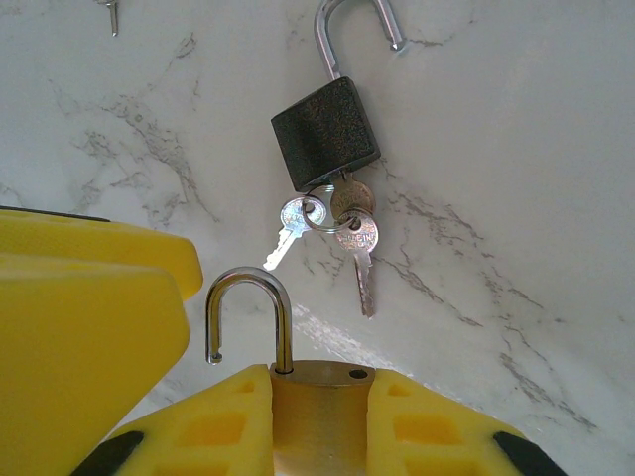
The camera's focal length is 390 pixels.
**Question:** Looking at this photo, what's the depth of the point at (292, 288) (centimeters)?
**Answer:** 15.6 centimeters

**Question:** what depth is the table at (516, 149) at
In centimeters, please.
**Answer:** 11.2 centimeters

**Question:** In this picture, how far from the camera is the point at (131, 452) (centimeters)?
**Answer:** 5.9 centimeters

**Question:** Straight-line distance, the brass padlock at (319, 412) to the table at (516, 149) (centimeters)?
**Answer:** 9.0 centimeters

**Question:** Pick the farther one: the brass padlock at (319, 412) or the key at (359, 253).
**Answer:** the key

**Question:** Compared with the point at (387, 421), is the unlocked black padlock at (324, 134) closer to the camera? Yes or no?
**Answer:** no

